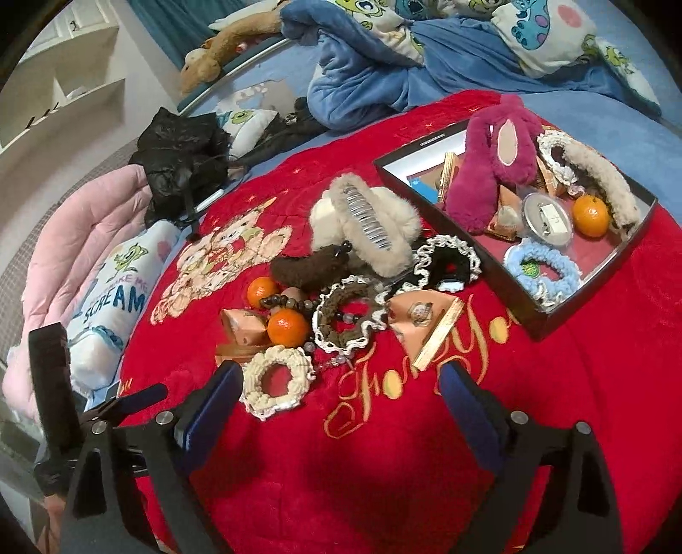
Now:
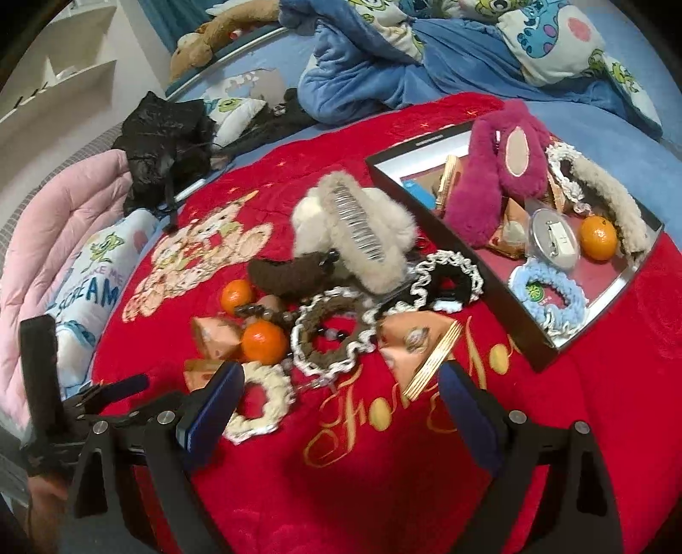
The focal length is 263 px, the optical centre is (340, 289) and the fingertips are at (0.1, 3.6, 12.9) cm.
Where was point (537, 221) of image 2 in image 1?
[529, 204]
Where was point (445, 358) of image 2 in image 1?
[449, 332]
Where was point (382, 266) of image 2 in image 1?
[390, 253]
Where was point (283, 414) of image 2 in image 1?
[305, 389]
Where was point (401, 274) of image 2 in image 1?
[406, 259]
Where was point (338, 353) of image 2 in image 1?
[353, 332]
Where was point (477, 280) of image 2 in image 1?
[475, 260]
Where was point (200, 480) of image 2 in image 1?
[221, 461]
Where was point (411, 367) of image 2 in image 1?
[418, 340]
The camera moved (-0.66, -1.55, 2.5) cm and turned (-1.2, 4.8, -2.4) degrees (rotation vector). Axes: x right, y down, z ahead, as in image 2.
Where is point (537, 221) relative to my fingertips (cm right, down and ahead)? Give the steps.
Match in image 1: (529, 204)
Lens distortion: large, but it mostly cancels out here
With the camera's turn undone = (529, 204) rotated by (1.2, -4.8, 2.4) degrees = (502, 210)
Shift in x = 502 - 537 = -35 px
Pixels from centre = 502 - 340 = 162 px
Depth = (focal length * move right - pixels from centre * move ahead) / shift = (263 * (-0.66) - 162 * 2.5) / (-35) = (-173.58 - 405) / (-35) = -578.58 / (-35) = 16.5 cm
Right of the camera ~ 16.2 cm
Down from the camera ~ -5.5 cm
From the fingertips = (right, down, depth) - fingertips = (16.2, -5.5, 16.5) - (0.1, 3.6, 12.9) = (16.1, -9.1, 3.6) cm
Is that point where the fingertips would close? no
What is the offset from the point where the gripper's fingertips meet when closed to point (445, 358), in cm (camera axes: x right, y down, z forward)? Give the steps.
Match in image 1: (449, 332)
Lens distortion: too large to triangulate
Estimated depth ~ 16.0 cm
Right of the camera ~ 7.0 cm
Down from the camera ~ 4.6 cm
From the fingertips = (right, down, depth) - fingertips = (7.0, 4.6, 16.0) - (0.1, 3.6, 12.9) = (6.9, 1.0, 3.1) cm
Is that point where the fingertips would close? no
